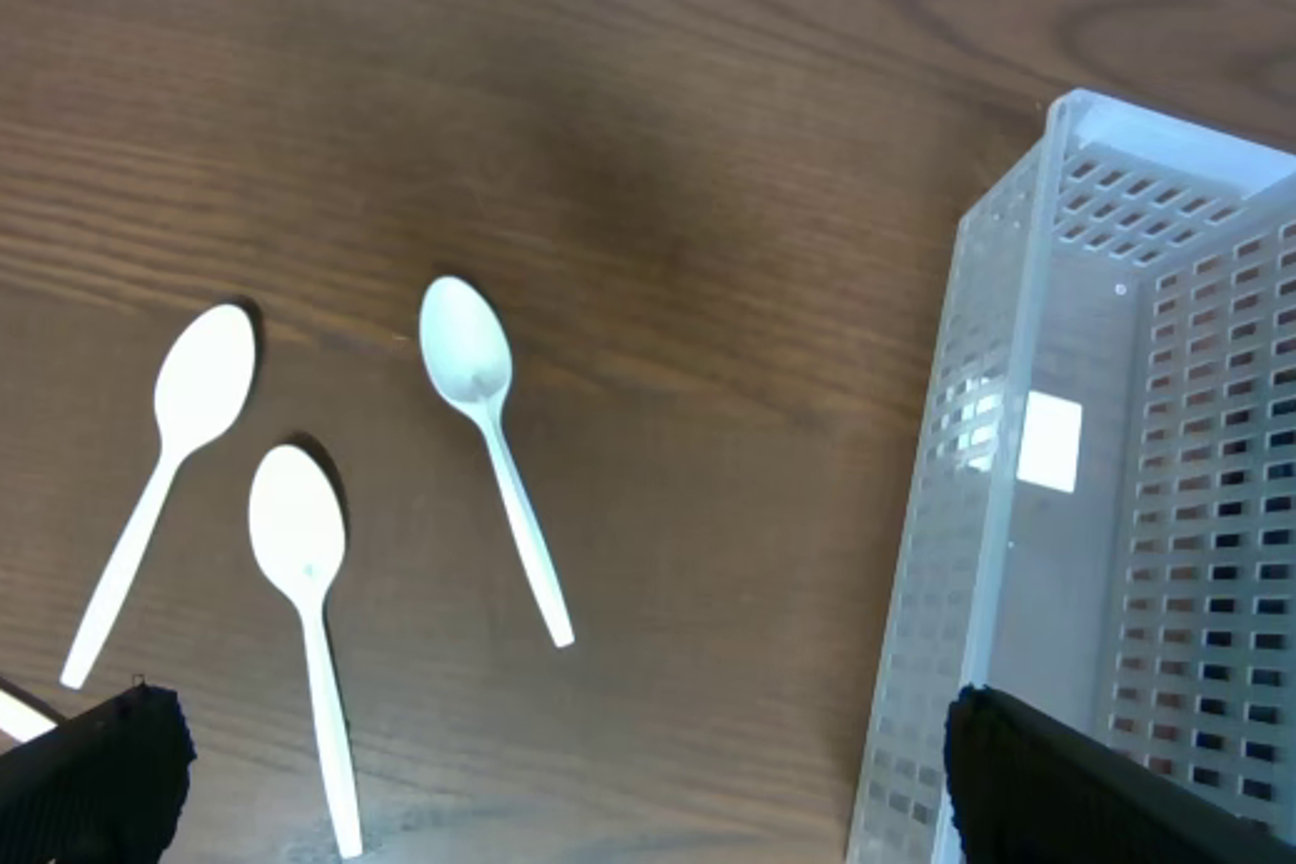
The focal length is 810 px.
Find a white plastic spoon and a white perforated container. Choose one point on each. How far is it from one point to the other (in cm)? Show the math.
White plastic spoon: at (460, 330), depth ≈ 36.1 cm
White perforated container: at (1109, 593), depth ≈ 38.1 cm
Difference across the image ≈ 32.8 cm
Depth difference = 38.1 - 36.1 = 2.0 cm
Straight-line distance = √(difference across the image² + depth difference²) = √(32.8² + 2.0²) = 32.9 cm
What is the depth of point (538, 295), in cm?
37.9
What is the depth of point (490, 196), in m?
0.386
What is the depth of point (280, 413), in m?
0.357
